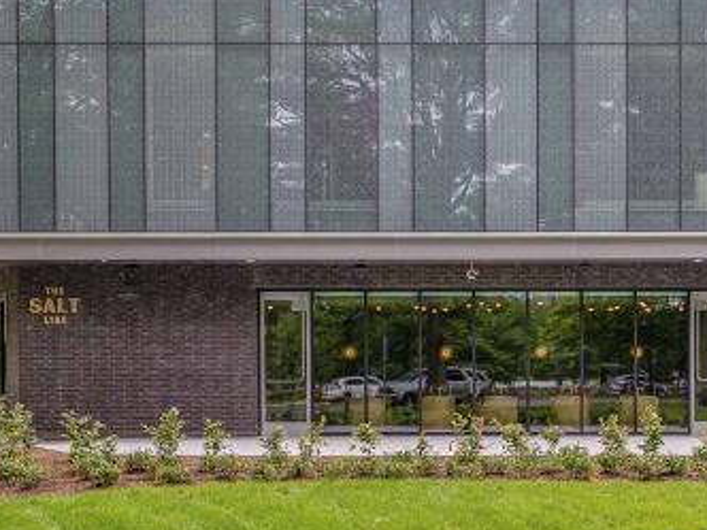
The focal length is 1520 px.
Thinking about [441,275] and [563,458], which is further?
[441,275]

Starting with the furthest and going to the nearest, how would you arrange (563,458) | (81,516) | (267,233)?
(267,233) > (563,458) > (81,516)

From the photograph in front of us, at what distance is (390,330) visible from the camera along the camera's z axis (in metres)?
26.8

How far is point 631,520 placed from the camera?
14339 millimetres

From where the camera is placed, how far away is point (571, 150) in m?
25.3

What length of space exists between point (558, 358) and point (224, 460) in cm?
1021

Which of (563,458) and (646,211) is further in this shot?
(646,211)

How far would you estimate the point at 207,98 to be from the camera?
25.2 metres

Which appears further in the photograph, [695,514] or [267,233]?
[267,233]

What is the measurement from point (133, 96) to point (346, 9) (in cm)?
383

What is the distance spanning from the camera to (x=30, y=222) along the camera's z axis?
24964 mm

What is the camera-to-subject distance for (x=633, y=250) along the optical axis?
25.1m

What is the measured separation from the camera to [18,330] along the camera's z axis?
2606 centimetres

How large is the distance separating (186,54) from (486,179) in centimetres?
542

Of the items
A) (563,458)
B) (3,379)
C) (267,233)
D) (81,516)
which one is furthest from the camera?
(3,379)

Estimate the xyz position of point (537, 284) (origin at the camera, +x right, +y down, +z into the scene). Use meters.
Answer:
(3.26, 0.34, 26.73)

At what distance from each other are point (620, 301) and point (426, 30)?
598cm

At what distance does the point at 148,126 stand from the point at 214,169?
4.24 ft

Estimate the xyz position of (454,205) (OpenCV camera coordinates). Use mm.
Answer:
(1691, -997, 25269)

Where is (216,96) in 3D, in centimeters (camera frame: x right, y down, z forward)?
(-228, -280, 2524)

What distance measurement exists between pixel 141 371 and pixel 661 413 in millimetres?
9189

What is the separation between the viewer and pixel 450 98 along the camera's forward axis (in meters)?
25.3

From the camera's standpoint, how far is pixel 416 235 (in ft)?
82.0
